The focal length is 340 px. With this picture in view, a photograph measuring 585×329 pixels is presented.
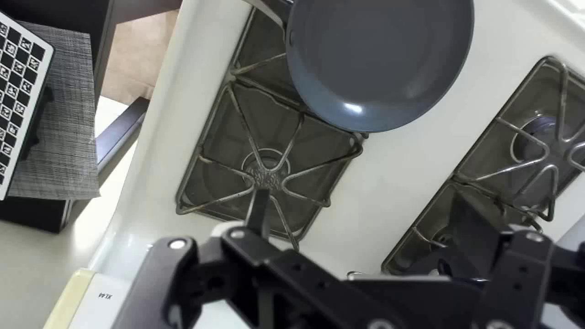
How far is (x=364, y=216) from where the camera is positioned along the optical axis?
0.592m

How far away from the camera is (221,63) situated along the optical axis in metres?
0.439

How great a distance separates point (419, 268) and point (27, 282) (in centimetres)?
75.5

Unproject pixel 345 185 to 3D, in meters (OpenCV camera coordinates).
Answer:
(0.083, 0.033, 0.558)

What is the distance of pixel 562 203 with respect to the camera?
0.642 m

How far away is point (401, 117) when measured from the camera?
45.2 cm

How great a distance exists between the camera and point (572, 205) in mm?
645

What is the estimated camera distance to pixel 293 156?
1.695 feet

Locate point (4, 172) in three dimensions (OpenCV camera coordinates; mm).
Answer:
(-504, 11, 582)

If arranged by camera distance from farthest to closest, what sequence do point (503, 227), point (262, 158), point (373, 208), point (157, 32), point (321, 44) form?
point (157, 32)
point (373, 208)
point (262, 158)
point (321, 44)
point (503, 227)

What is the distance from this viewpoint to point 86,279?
0.393 m

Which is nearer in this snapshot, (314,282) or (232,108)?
(314,282)

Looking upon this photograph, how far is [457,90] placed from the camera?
506 millimetres

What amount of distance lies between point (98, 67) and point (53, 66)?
66 millimetres

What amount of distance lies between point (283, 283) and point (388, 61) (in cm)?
40.9

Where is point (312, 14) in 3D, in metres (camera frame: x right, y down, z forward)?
(0.020, -0.177, 0.393)

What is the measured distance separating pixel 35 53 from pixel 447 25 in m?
0.587

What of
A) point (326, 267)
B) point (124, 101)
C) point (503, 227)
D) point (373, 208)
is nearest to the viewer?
point (503, 227)

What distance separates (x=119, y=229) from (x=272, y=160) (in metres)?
0.258

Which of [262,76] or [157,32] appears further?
[157,32]

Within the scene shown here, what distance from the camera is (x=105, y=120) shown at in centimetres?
120.0

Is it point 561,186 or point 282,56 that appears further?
point 561,186

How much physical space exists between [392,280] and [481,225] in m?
0.060
